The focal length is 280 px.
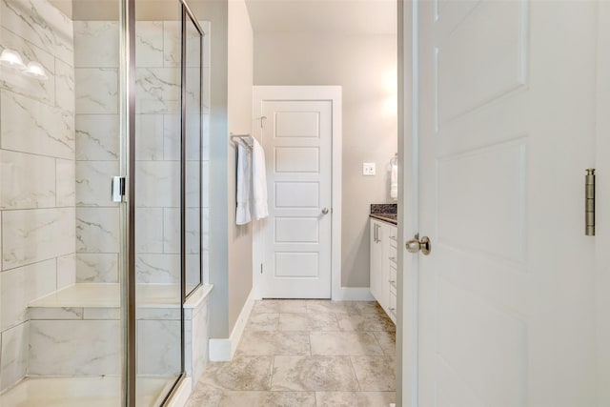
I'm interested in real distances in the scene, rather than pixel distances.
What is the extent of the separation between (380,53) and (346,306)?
8.29 feet

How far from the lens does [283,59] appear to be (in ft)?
9.21

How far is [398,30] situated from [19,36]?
1815 millimetres

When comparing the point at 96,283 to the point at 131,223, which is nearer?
the point at 131,223

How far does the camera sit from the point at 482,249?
689 millimetres

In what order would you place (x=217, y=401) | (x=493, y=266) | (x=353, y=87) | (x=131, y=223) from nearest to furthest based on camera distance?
(x=493, y=266) < (x=131, y=223) < (x=217, y=401) < (x=353, y=87)

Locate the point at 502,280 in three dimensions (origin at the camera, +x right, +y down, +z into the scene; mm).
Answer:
(437, 171, 620)

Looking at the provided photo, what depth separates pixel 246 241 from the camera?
8.02ft

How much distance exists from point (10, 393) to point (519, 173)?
212 centimetres

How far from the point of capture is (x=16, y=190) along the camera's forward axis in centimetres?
138

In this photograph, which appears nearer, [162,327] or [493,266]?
[493,266]

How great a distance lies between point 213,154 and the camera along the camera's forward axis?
178 centimetres

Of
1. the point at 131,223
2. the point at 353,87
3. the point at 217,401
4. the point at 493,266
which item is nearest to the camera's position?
the point at 493,266

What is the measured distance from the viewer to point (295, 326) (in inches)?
89.7

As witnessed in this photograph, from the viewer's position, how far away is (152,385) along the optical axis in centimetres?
133

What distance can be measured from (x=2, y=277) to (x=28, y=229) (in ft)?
0.84

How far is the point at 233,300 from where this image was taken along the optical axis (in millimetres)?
1916

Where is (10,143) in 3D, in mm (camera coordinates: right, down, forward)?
(-1409, -288, 1346)

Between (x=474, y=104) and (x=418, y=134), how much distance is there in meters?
0.31

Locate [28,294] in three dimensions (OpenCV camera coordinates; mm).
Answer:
(-1413, 462, 1433)

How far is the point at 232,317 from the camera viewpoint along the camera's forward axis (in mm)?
1890

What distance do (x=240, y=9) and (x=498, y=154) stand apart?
7.53 feet

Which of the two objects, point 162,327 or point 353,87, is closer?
point 162,327
